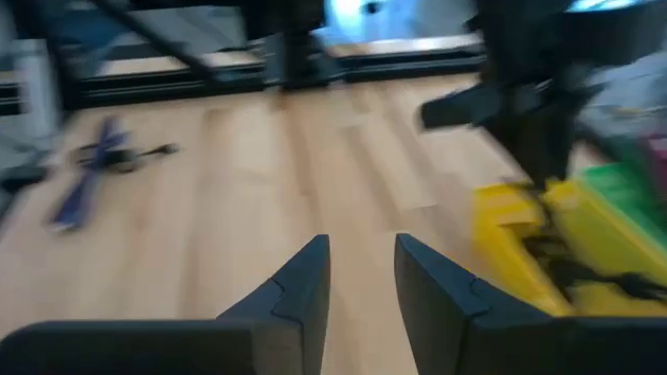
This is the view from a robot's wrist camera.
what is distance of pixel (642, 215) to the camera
12.8 inches

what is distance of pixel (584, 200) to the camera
12.8 inches

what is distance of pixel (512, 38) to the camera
9.4 inches

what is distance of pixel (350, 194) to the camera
15.9 inches

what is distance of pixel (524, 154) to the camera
10.7 inches

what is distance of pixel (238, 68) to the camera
23.9 inches

